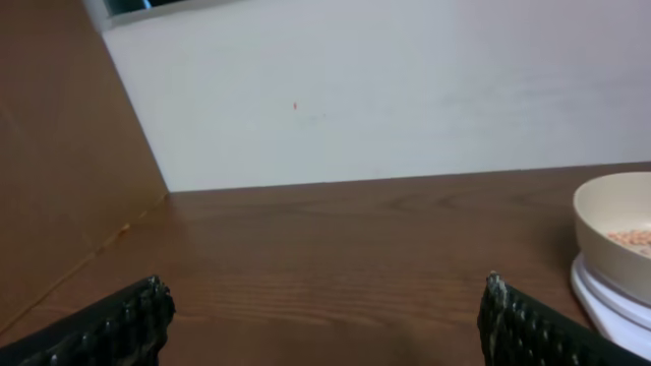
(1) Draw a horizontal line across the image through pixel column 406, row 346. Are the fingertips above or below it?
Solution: above
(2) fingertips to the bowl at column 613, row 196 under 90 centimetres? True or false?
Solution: true
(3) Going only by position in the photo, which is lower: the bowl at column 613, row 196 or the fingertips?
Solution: the fingertips
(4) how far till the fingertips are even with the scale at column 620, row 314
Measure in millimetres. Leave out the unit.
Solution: 144
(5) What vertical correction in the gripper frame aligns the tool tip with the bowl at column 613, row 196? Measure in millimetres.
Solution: down 100
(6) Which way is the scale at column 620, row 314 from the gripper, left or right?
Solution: right
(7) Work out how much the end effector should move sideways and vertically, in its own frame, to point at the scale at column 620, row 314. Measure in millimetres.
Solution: right 266, down 165
